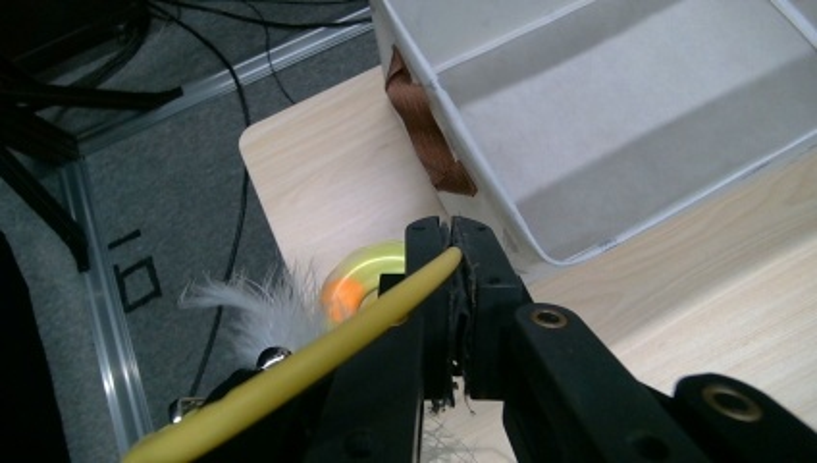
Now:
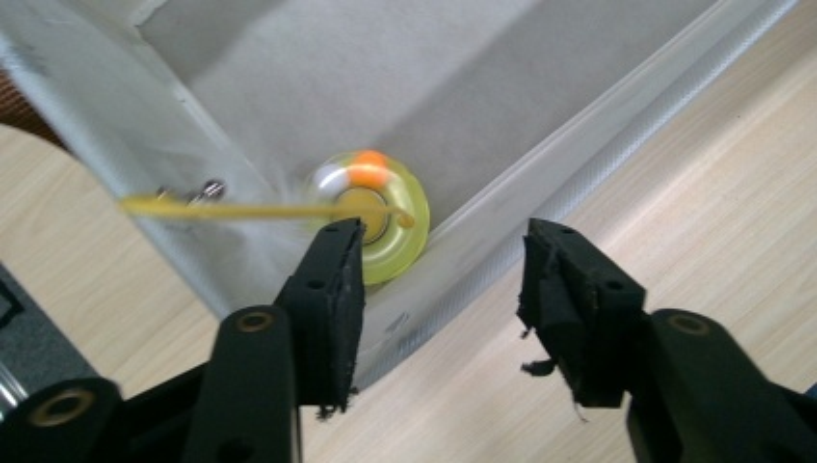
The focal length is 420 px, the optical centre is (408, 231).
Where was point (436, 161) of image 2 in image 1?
[575, 213]
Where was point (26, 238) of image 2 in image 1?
[287, 204]
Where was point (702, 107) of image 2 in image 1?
[788, 217]
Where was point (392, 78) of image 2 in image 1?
[552, 153]
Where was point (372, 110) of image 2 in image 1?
[535, 171]
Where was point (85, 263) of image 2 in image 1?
[318, 228]
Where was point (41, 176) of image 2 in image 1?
[308, 169]
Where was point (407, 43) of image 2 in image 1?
[566, 134]
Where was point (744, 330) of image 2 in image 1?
out of view
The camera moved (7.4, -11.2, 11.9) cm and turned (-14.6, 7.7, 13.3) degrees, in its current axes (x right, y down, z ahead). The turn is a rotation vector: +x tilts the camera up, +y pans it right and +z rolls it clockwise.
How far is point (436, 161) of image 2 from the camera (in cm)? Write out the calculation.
In image 1: (575, 213)
Lens distortion: small
Corrected for the turn = (575, 213) rotated by (14.6, -7.7, -13.3) degrees = (499, 73)
Disparity in y = 73 − 161 = -88 px
Pixels from centre = 73 − 231 = -158 px
Depth = (focal length × move down − pixels from centre × move ahead) ÷ disparity = (420 × (-11.2) − (-158) × 11.9) ÷ (-88) = (-4704 − (-1880.2)) ÷ (-88) = -2823.8 ÷ (-88) = 32.1 cm
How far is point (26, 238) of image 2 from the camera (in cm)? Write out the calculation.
In image 1: (287, 204)
Lens distortion: small
Corrected for the turn = (287, 204) rotated by (14.6, -7.7, -13.3) degrees = (200, 128)
Disparity in x = 200 − 26 = 174 px
Pixels from centre = 200 − 408 = -208 px
Depth = (focal length × move right − pixels from centre × move ahead) ÷ disparity = (420 × 7.4 − (-208) × 11.9) ÷ 174 = (3108 − (-2475.2)) ÷ 174 = 5583.2 ÷ 174 = 32.1 cm
